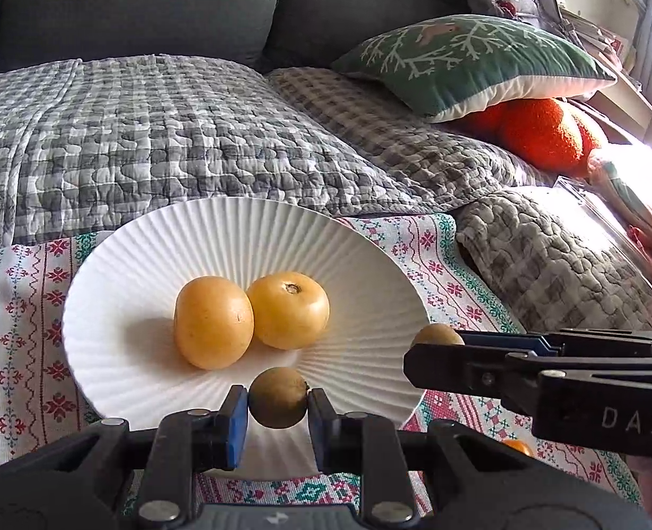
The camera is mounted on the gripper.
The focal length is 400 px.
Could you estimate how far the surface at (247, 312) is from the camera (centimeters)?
Maybe 20.4 centimeters.
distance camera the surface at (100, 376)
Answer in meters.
It's roughly 0.159 meters from the lens.
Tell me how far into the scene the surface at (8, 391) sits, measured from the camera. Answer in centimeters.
Estimated at 15.6 centimeters.
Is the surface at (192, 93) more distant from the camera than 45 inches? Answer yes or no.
no
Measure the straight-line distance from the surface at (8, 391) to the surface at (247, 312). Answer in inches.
Roughly 5.7 inches.
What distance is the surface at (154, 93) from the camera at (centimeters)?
Around 44.9 centimeters.
